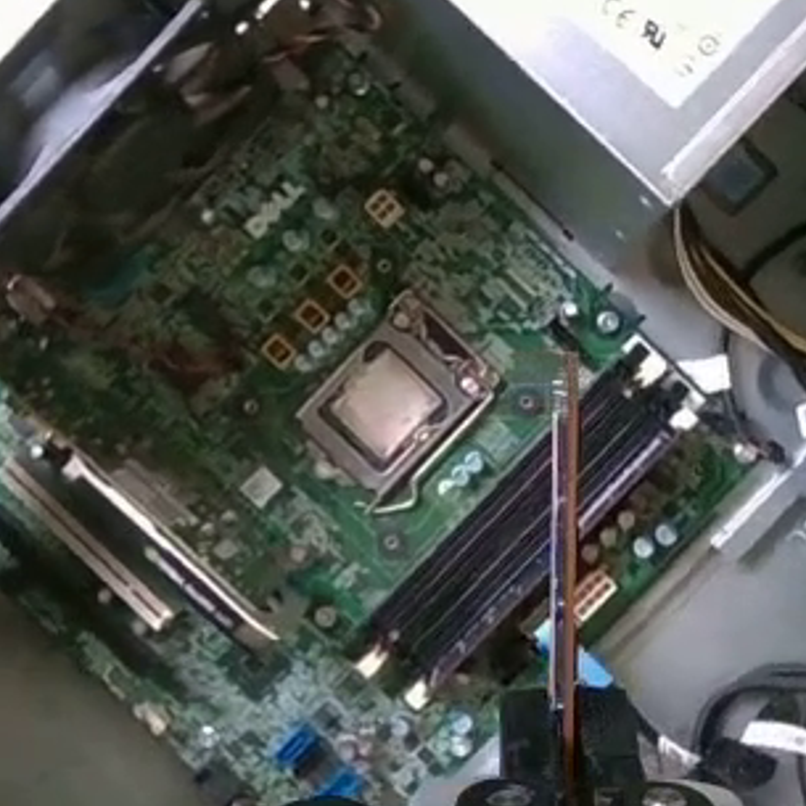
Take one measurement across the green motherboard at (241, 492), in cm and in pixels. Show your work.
Actual span ≈ 24.5 cm
Opposite edges: (78, 655), (524, 212)
Apparent span = sqrt((524 - 78)^2 + (655 - 212)^2) = 629 px
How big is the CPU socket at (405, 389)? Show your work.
Actual span ≈ 6.7 cm
Opposite edges: (335, 464), (457, 336)
Apparent span = sqrt((457 - 335)^2 + (464 - 336)^2) = 177 px
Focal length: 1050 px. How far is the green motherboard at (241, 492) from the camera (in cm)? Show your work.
Depth = focal length * actual span / apparent span = 1050 * 24.5 / 629 = 40.9 cm
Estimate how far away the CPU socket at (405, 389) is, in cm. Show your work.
Depth = focal length * actual span / apparent span = 1050 * 6.7 / 177 = 39.7 cm
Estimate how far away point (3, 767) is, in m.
0.329
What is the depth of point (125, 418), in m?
0.388
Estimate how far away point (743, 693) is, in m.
0.415
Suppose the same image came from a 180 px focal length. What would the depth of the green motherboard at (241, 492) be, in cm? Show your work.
Depth = focal length * actual span / apparent span = 180 * 24.5 / 629 = 7.0 cm
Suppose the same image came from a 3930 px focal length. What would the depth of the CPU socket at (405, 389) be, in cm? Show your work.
Depth = focal length * actual span / apparent span = 3930 * 6.7 / 177 = 148.8 cm
